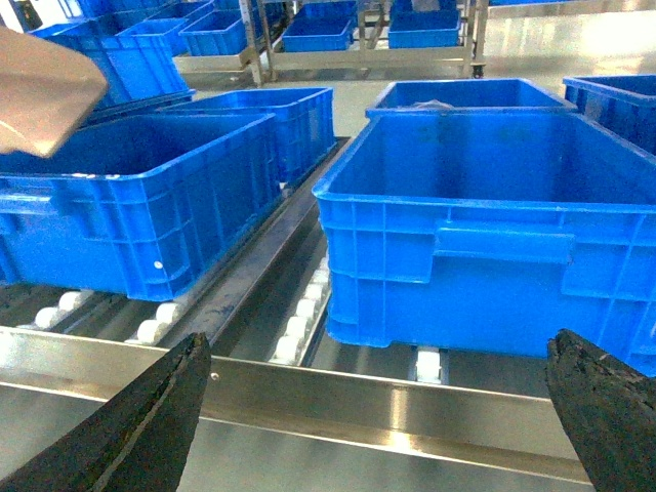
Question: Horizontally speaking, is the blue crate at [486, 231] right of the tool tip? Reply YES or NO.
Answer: YES

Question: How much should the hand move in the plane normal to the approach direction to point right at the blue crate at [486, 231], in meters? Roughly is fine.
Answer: 0.11 meters to the right and 0.07 meters down

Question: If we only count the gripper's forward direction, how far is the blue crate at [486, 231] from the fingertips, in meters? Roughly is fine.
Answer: 0.21 meters

